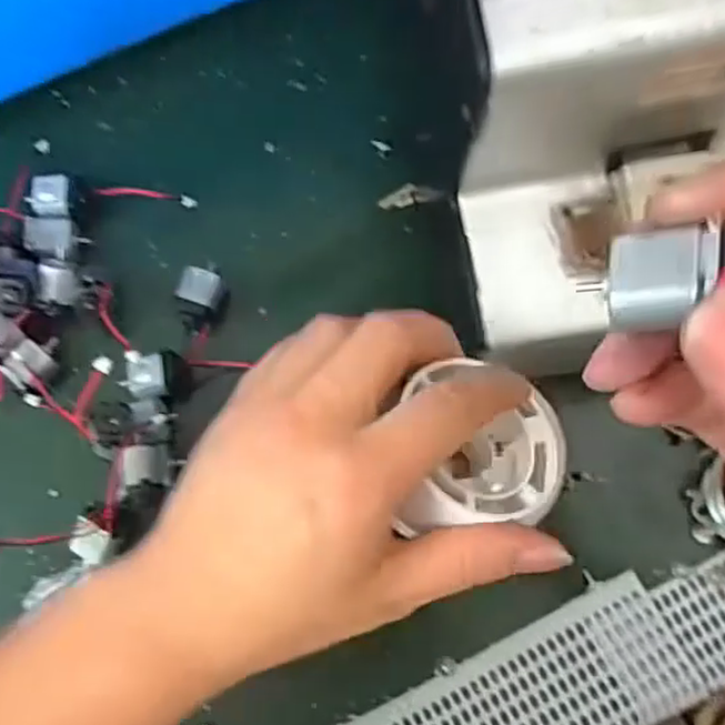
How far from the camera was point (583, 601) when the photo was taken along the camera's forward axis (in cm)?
31.3

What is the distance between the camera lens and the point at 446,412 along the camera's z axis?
0.680 ft

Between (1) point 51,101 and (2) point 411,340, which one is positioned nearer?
(2) point 411,340

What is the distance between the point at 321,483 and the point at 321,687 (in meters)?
0.224

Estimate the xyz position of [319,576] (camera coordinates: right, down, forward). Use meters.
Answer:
(-0.013, 0.059, 0.195)

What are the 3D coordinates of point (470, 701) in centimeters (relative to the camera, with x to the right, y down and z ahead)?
(4.2, 14.1, 30.0)

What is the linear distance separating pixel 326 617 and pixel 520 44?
15.9cm

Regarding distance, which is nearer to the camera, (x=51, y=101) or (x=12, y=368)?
(x=12, y=368)

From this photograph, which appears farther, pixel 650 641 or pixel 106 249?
pixel 106 249

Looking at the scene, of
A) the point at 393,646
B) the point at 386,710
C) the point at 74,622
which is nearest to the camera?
the point at 74,622

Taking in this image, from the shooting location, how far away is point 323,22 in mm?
372

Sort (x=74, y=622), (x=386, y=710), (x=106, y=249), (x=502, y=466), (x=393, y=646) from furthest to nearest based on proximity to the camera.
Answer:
(x=393, y=646) → (x=106, y=249) → (x=386, y=710) → (x=502, y=466) → (x=74, y=622)

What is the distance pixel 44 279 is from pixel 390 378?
0.181m

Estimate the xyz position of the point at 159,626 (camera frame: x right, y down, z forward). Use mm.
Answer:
(-58, 75, 196)

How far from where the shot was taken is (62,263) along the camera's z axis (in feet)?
1.052

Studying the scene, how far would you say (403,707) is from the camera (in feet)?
0.984

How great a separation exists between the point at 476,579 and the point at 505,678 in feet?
0.377

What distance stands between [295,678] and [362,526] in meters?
0.211

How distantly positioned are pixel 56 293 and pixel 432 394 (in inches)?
7.54

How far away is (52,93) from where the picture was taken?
0.359 m

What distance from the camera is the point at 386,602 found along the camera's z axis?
21.2cm

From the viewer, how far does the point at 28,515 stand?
0.349 m

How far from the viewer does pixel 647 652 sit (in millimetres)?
306
